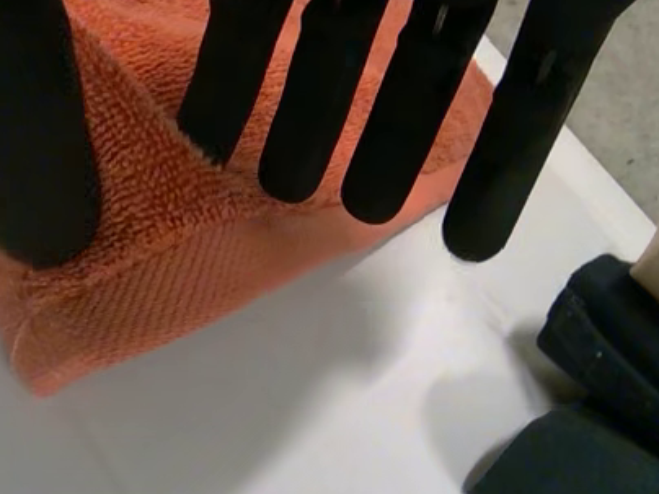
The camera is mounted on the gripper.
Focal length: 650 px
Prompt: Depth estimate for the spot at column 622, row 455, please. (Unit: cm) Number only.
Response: 17.0

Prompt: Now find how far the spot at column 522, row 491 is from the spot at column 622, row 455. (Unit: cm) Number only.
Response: 3.0

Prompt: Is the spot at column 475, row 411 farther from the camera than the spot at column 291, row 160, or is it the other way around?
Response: spot at column 475, row 411

